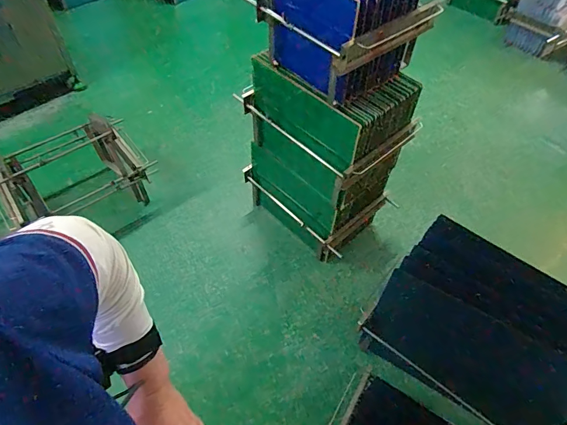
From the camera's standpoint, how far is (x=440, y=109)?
266.9cm

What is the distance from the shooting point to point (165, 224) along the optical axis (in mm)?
1993

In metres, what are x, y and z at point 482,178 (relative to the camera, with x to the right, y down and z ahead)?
(1.182, -0.201, 2.361)

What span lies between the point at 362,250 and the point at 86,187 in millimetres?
1539

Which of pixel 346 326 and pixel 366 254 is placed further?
pixel 366 254

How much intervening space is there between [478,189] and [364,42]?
62.26 inches

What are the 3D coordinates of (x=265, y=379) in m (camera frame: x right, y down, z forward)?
(-0.070, 0.659, 1.539)

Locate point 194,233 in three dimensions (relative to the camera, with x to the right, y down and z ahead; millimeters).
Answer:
(-453, 107, 1972)

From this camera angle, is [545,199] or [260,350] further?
[545,199]

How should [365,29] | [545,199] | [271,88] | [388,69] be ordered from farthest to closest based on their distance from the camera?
[545,199] → [271,88] → [388,69] → [365,29]

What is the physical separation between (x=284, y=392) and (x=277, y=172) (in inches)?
37.42

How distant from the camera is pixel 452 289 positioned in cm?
143.7

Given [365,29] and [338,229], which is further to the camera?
[338,229]

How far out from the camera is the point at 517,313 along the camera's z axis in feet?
4.305

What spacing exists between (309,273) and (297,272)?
7.5cm

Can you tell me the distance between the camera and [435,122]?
2.579 meters

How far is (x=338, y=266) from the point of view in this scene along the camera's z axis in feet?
6.223

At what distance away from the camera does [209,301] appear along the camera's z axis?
68.74 inches

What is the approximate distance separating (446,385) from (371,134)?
0.941 meters

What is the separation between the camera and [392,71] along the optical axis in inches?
50.78

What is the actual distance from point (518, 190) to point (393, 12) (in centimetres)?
170.2

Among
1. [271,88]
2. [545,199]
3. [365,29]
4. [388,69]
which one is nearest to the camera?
[365,29]

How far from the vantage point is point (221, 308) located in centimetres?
172.9
